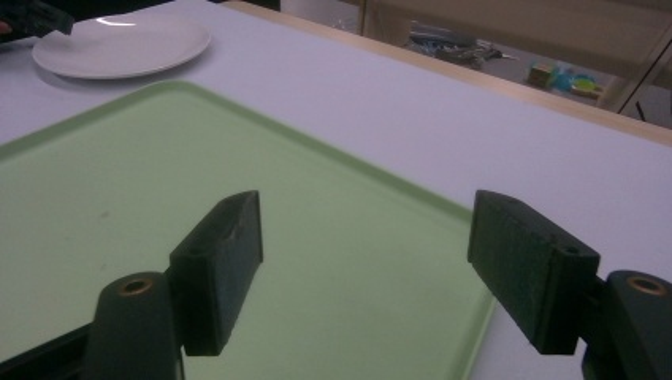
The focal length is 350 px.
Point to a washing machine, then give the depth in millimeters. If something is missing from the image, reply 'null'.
null
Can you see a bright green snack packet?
No
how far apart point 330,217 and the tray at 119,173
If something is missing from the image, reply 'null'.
179 mm
